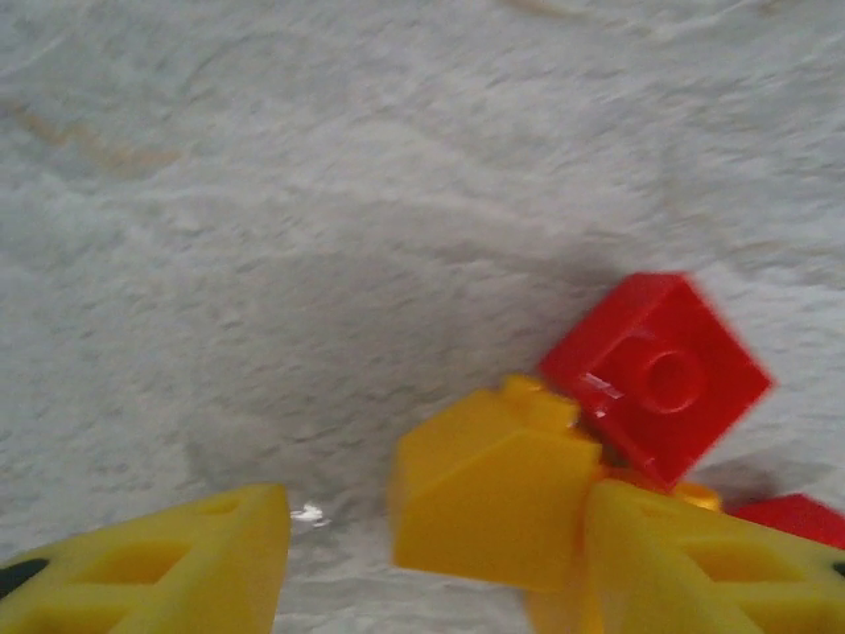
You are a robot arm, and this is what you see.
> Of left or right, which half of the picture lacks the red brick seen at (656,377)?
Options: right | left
left
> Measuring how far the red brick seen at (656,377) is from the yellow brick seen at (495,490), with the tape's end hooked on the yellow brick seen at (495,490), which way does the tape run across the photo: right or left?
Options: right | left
right
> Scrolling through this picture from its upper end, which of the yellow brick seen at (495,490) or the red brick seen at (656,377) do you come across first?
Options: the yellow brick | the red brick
the red brick
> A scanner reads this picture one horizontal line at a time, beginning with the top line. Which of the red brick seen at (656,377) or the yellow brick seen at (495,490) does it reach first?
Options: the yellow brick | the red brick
the red brick
